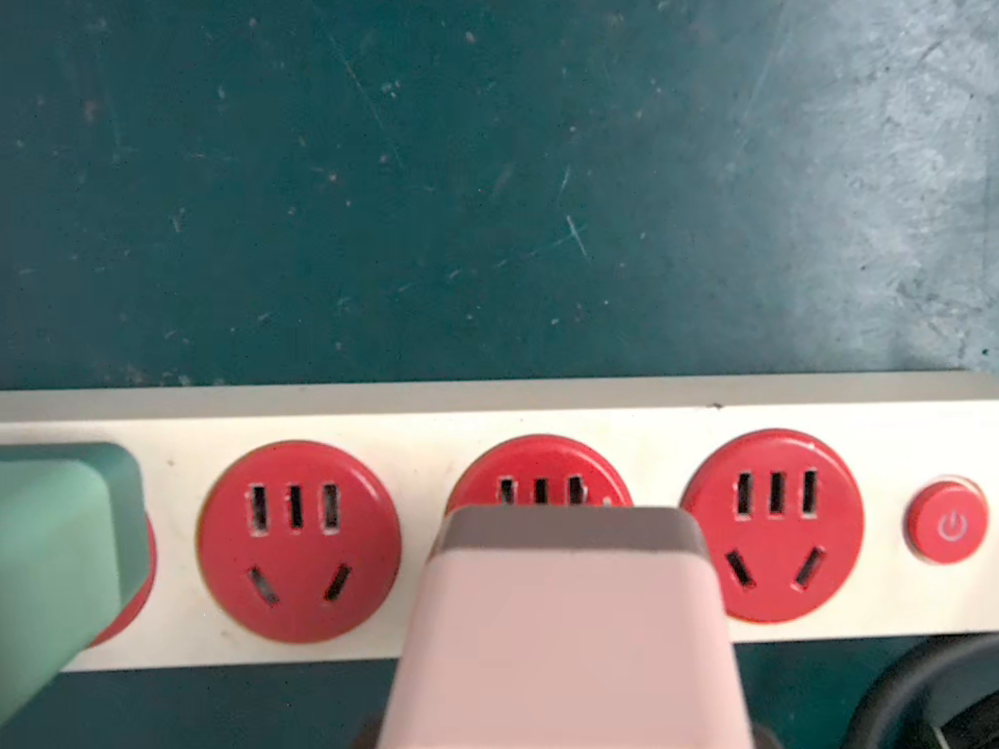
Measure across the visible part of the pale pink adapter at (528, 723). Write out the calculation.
Actual size ~ 3.9 cm
Edges: (384, 721), (748, 727)
Size in the image = sqrt((748 - 384)**2 + (727 - 721)**2) = 364 px
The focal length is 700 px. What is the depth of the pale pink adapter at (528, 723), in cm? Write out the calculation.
Distance = focal length * actual size / size in the image = 700 * 3.9 / 364 = 7.5 cm
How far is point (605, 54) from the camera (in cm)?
14.9
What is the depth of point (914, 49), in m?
0.154
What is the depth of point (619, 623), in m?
0.084
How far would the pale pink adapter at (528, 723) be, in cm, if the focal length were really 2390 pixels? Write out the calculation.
Distance = focal length * actual size / size in the image = 2390 * 3.9 / 364 = 25.6 cm
